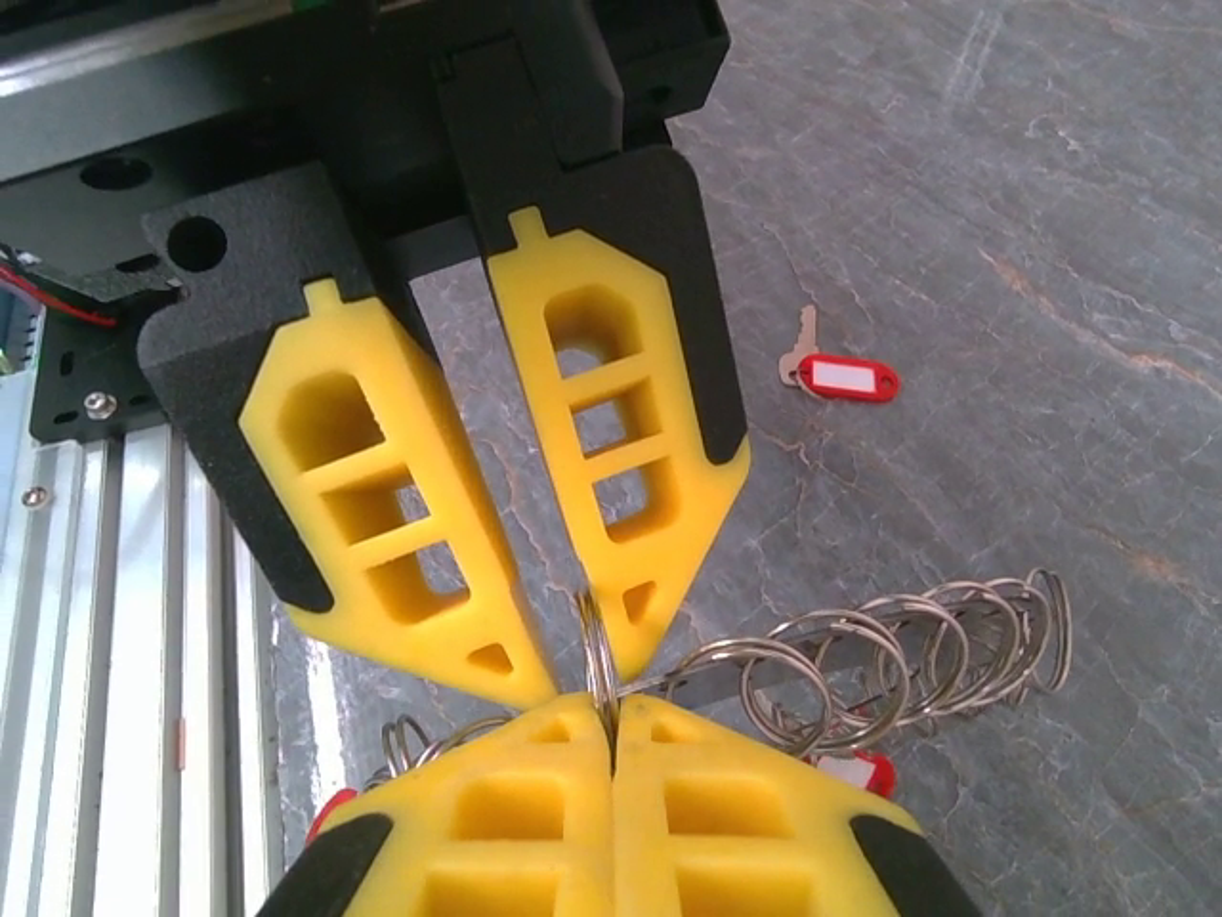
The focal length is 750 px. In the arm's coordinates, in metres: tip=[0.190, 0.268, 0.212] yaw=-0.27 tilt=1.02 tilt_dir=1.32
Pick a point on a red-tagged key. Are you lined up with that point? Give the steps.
Red-tagged key: pixel (833, 377)
Where the gripper would land if it went straight down: (637, 855)
Offset right in the image ≈ 0.097 m
Offset up in the image ≈ 0.201 m
Image right, in the arm's axes = (cos(yaw), sin(yaw)) = (cos(-0.27), sin(-0.27)) = (0.964, -0.267)
Image up, in the arm's axes = (-sin(yaw), cos(yaw)) = (0.267, 0.964)
Move = offset right · image right + offset up · image up = 0.097 · (0.964, -0.267) + 0.201 · (0.267, 0.964) = (0.147, 0.168) m
New position = tip + move = (0.190, 0.268) + (0.147, 0.168) = (0.337, 0.436) m
Distance to move = √(0.147² + 0.168²) = 0.223 m
Lined up (within 0.02 m)? 0.223 ≥ 0.02, so no
